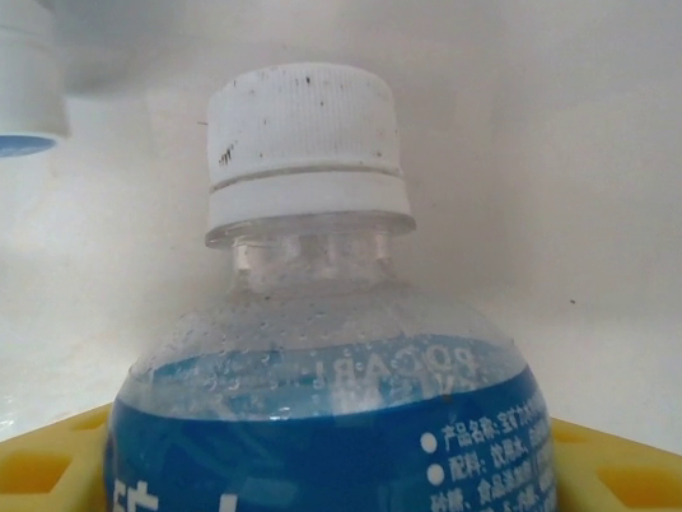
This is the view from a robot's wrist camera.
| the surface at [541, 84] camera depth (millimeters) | 121 |
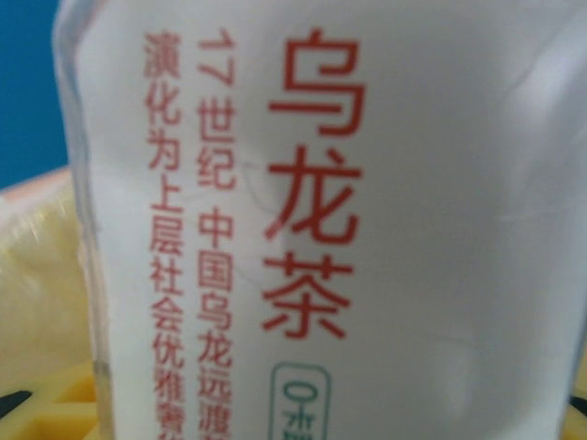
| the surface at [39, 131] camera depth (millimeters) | 406 |
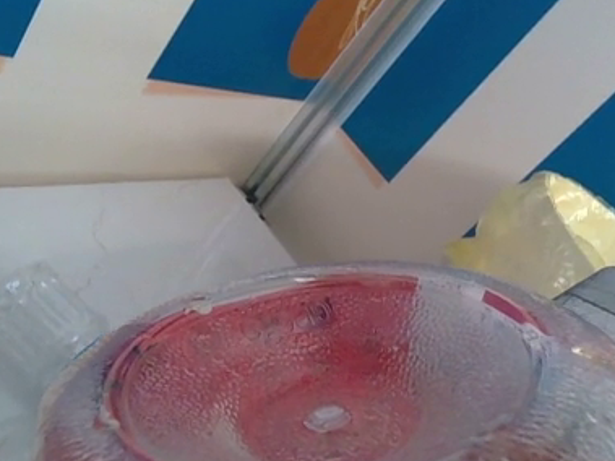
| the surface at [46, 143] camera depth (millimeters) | 568 |
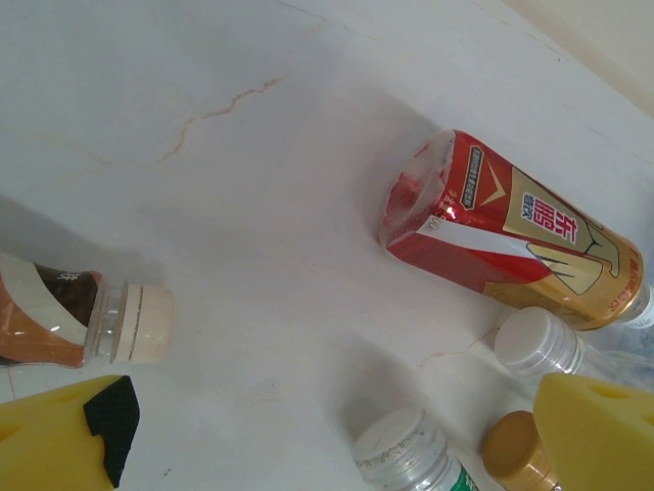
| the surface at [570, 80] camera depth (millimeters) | 365 |
